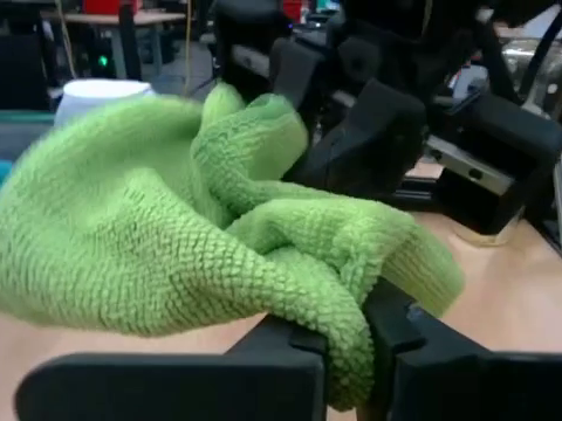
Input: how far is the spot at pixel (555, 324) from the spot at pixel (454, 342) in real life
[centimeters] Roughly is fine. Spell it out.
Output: thirty-four centimetres
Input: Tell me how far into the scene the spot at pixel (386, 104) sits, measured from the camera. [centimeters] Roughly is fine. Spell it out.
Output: sixteen centimetres
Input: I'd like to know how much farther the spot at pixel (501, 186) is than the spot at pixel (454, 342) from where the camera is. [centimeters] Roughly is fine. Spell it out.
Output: eleven centimetres
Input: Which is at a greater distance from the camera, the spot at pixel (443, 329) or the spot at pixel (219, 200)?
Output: the spot at pixel (219, 200)
